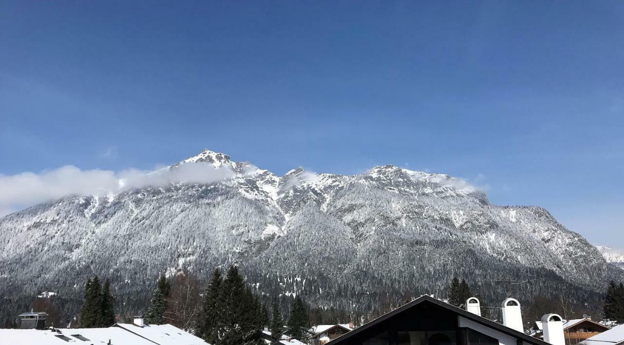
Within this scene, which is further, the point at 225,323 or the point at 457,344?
the point at 225,323

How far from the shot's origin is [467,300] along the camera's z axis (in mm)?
25562

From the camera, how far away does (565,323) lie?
76.4 metres

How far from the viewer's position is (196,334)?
72688mm

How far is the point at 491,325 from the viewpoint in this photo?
19.6m

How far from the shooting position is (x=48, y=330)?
36.6 meters

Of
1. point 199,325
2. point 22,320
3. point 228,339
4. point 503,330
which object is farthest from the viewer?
point 199,325

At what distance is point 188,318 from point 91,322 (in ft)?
48.3

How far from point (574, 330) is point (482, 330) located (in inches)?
2729

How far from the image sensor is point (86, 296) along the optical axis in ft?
247

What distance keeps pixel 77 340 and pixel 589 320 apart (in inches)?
2904

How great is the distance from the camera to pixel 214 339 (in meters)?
59.2

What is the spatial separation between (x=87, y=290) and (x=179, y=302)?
46.7ft

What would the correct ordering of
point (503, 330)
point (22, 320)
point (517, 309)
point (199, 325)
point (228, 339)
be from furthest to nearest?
point (199, 325) > point (228, 339) > point (22, 320) > point (517, 309) > point (503, 330)

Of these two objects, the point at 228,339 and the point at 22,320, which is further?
the point at 228,339

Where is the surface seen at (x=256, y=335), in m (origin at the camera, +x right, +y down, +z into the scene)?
(-7.14, 21.07, 61.09)

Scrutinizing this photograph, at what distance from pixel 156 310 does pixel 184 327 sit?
23.7 feet

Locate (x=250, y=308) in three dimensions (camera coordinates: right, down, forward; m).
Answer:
(-7.92, 17.60, 61.25)

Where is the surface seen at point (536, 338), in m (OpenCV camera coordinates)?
(9.21, 6.84, 19.47)

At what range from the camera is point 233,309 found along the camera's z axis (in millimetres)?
59250

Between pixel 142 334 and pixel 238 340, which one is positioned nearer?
pixel 142 334

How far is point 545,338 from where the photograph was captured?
24047 millimetres

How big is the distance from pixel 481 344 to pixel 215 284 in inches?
2243
